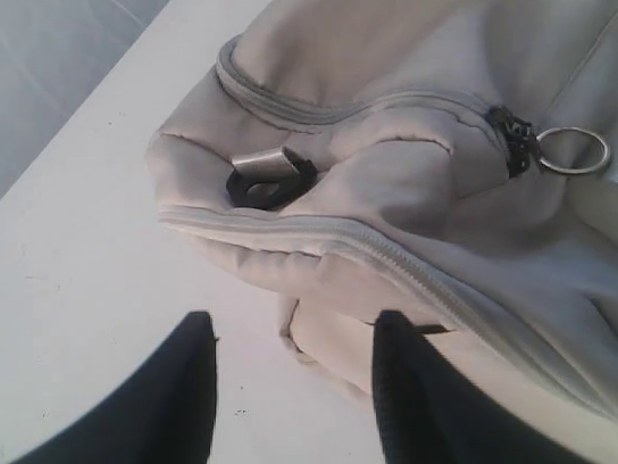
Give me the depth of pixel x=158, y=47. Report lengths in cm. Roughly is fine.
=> Depth: 60 centimetres.
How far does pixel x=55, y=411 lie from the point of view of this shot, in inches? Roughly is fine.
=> Estimated at 18 inches.
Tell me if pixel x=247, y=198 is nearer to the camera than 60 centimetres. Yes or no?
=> yes
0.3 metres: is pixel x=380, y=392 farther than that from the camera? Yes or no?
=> no
